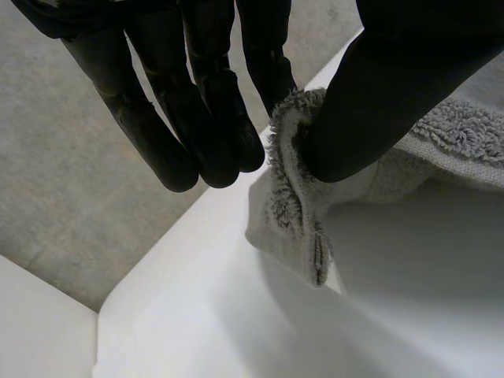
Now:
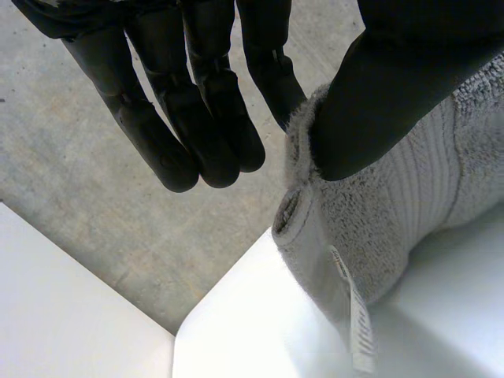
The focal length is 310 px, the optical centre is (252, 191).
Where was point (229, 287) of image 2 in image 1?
[155, 261]
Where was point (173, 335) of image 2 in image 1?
[96, 313]
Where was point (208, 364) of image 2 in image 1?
[136, 333]
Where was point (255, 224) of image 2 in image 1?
[181, 200]
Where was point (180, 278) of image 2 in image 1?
[103, 255]
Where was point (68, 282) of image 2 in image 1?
out of view
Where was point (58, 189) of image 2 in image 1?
out of view
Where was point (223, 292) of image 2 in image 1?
[149, 266]
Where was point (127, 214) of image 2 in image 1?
[41, 189]
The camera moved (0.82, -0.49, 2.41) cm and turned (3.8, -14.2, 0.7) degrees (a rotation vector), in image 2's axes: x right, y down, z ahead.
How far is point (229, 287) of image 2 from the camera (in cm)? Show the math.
Match in image 1: (155, 261)
Lens distortion: small
Without the rotation = (155, 261) rotated by (-3.8, 14.2, -0.7) degrees = (235, 280)
Parallax in y = 280 − 287 = -7 px, too small to triangulate
Depth ≈ 52.7 cm
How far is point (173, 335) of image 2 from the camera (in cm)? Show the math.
Match in image 1: (96, 313)
Lens distortion: small
Without the rotation = (96, 313) rotated by (-3.8, 14.2, -0.7) degrees = (182, 327)
Parallax in x = 182 − 173 = 9 px, too small to triangulate
Depth ≈ 56.5 cm
